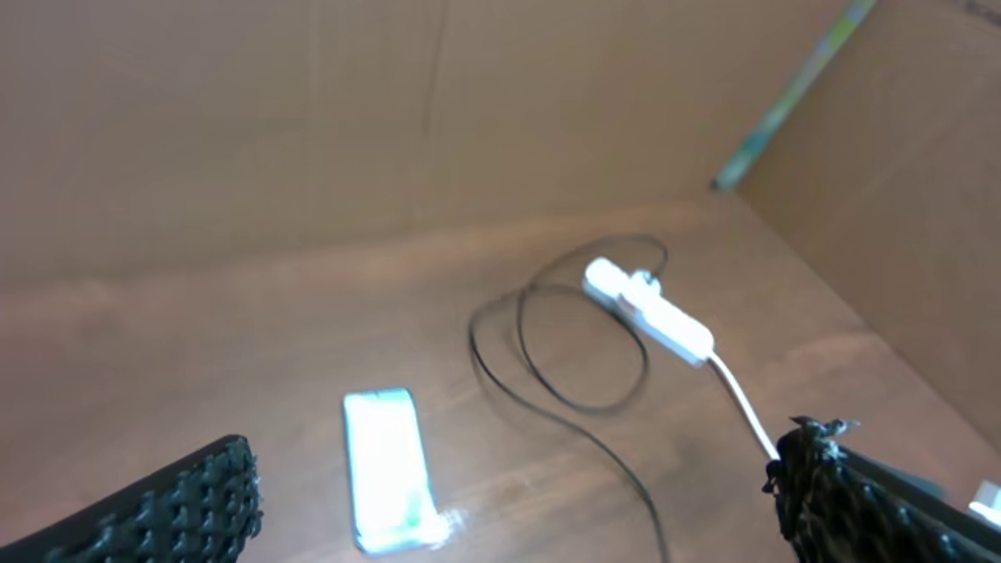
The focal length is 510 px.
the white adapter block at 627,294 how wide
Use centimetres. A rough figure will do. Approximately 6 cm.
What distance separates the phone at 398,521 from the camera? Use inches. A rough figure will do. Approximately 19 in.
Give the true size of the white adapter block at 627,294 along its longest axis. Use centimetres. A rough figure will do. Approximately 21 cm.
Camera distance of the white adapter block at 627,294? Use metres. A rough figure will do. Approximately 0.72 m.
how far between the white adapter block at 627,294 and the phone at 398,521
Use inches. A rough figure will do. Approximately 16 in.
